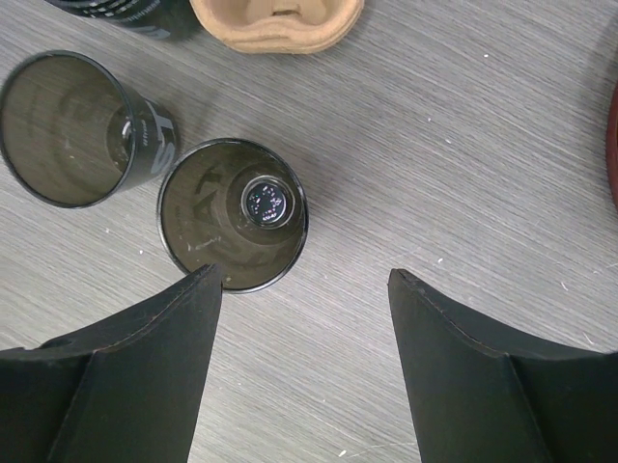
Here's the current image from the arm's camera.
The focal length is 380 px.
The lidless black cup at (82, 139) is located 230 millimetres from the end effector's fingertips.
